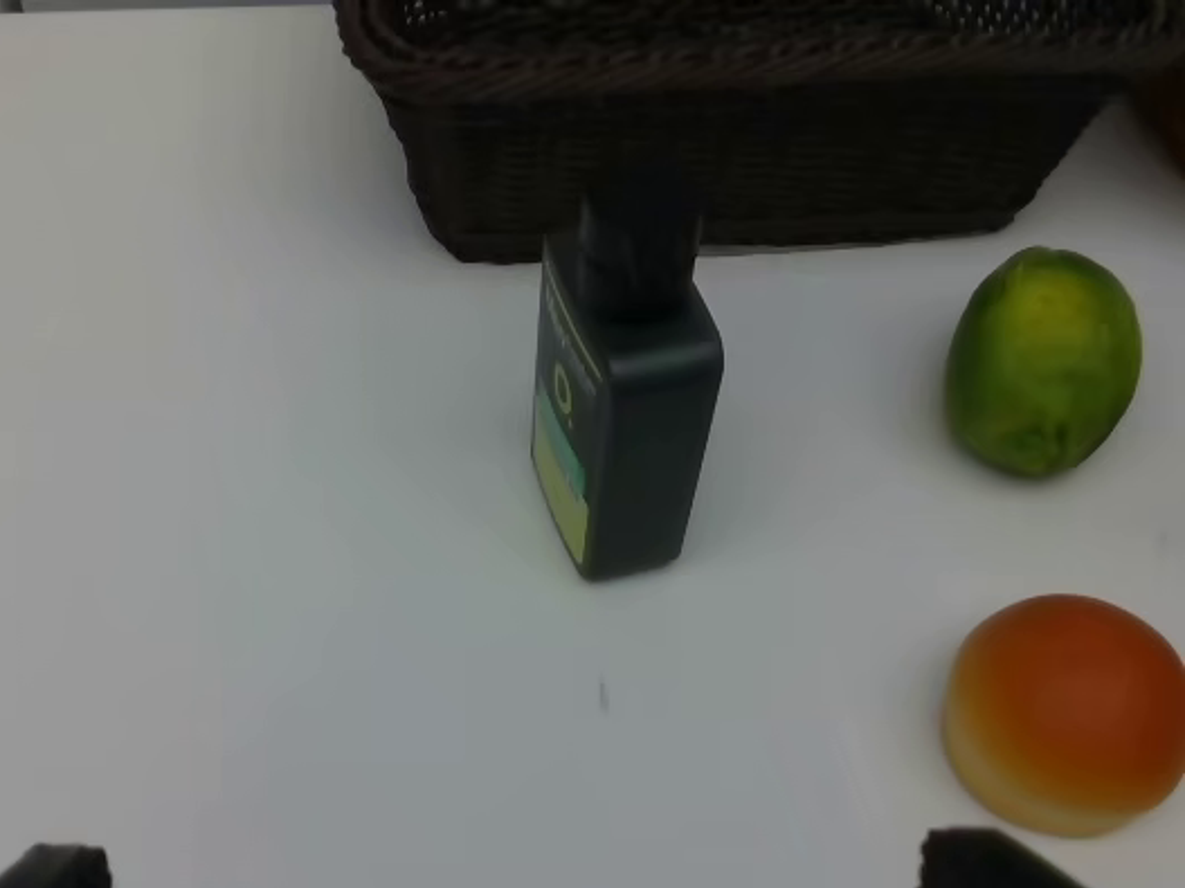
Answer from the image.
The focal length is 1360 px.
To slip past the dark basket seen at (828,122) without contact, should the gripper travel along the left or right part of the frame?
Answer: left
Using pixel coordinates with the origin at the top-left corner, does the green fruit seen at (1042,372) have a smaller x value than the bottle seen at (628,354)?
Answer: no
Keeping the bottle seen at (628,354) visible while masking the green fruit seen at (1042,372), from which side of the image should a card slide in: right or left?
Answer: right
